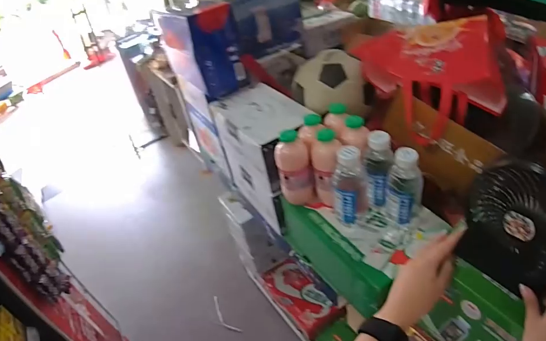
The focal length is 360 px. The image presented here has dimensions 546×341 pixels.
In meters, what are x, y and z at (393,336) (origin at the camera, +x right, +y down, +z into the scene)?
(0.128, 0.174, 0.336)

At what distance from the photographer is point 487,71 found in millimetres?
657

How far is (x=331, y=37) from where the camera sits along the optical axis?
4.196 feet

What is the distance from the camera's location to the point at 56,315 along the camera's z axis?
857 millimetres

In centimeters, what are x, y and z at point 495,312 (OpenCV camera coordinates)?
(26.7, 16.7, 34.7)

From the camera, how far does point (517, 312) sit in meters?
0.332

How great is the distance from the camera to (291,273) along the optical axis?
4.870 ft

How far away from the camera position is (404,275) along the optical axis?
0.400 meters

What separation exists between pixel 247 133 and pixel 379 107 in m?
0.349

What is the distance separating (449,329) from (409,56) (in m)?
0.634

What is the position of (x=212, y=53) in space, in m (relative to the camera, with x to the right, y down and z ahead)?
(-0.150, -0.292, 0.858)

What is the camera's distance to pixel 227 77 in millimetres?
925

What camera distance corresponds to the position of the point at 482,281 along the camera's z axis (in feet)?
1.229

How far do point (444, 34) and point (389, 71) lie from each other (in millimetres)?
241

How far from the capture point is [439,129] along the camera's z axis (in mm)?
711
